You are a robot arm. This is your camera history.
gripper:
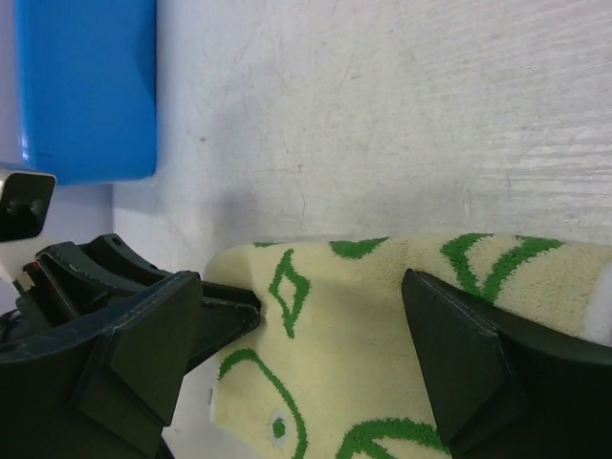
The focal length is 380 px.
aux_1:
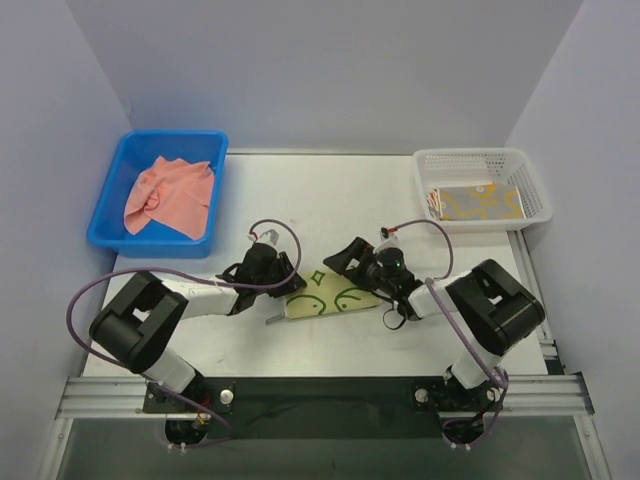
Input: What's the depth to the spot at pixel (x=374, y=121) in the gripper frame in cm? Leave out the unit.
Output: 17.3
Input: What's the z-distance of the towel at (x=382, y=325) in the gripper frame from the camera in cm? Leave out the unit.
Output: 16.1
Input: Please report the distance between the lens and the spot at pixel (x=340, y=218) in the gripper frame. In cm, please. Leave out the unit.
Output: 19.2
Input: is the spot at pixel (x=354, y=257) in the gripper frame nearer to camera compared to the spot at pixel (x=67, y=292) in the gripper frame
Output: Yes.
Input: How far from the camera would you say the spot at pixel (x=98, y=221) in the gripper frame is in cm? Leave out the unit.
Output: 65.9
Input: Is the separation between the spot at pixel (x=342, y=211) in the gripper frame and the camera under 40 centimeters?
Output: Yes.
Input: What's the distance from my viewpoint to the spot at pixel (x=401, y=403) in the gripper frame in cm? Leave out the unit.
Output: 15.2
